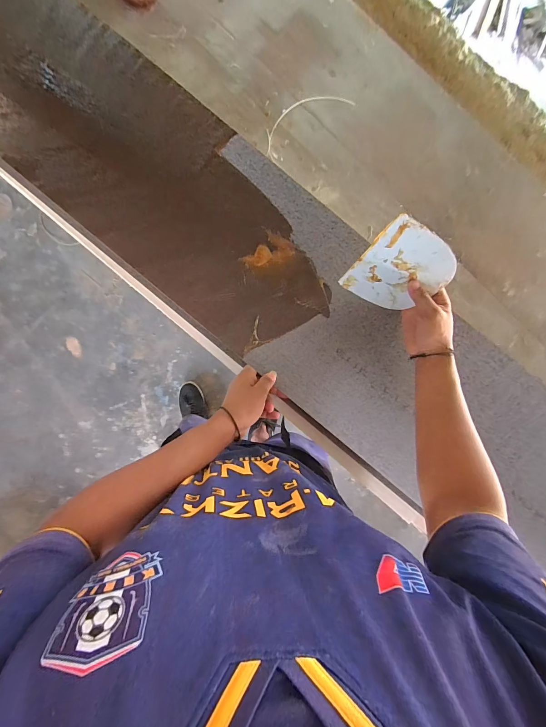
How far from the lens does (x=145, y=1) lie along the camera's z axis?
0.56m

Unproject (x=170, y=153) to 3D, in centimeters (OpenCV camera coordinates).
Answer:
(-17.9, -36.5, 55.4)

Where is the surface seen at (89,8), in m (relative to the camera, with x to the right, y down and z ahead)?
(-0.314, -0.609, 0.547)

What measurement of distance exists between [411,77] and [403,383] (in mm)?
547

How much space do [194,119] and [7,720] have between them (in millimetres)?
705

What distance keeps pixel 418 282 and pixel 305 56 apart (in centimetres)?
48.1

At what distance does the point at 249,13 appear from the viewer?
0.58 metres

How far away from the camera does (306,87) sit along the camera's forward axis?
22.91 inches

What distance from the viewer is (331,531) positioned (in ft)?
0.88

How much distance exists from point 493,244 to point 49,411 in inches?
62.32

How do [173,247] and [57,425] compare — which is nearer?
[173,247]

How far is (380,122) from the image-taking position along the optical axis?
0.57m

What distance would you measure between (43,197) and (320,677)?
68.3 centimetres

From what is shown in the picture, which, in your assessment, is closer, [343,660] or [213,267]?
[343,660]

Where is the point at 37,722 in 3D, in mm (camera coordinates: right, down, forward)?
(-107, 164, 145)

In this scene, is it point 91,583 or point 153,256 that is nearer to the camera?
point 91,583

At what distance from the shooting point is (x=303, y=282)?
55.3cm

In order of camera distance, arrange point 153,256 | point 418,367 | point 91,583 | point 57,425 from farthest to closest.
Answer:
1. point 57,425
2. point 153,256
3. point 418,367
4. point 91,583

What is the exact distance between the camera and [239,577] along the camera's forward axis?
0.22 m

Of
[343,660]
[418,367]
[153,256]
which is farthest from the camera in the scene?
[153,256]

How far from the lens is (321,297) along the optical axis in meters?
0.56

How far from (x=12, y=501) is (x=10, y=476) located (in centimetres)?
10.4

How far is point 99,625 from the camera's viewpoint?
0.588 feet
